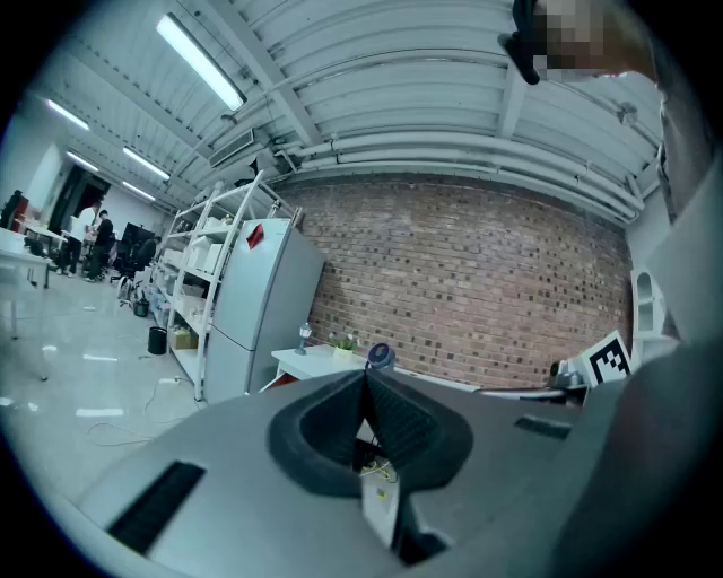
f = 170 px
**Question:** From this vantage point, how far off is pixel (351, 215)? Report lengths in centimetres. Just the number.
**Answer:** 157.7

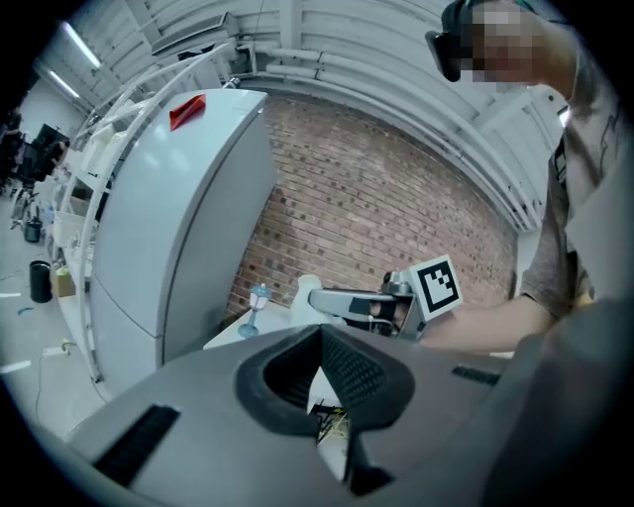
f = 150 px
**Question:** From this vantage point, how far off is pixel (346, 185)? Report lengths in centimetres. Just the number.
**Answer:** 97.6

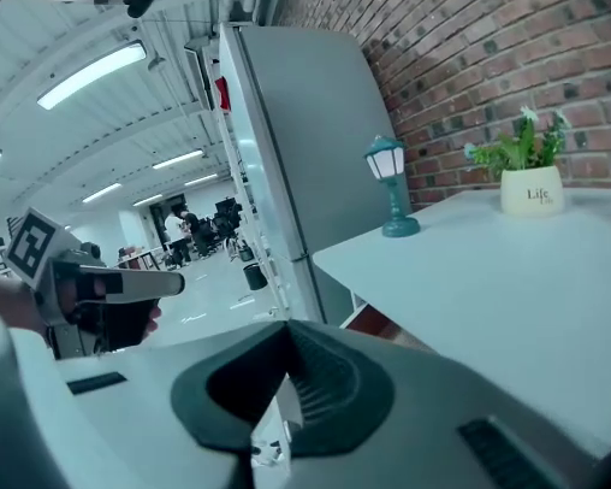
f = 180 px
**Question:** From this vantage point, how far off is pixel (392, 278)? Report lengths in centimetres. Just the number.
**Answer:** 21.4

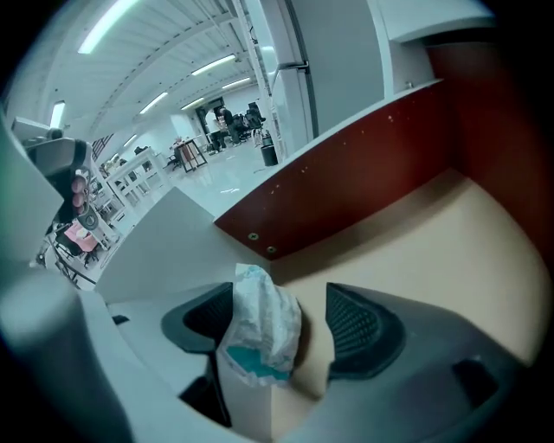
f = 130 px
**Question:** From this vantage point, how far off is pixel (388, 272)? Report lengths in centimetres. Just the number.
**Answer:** 8.5

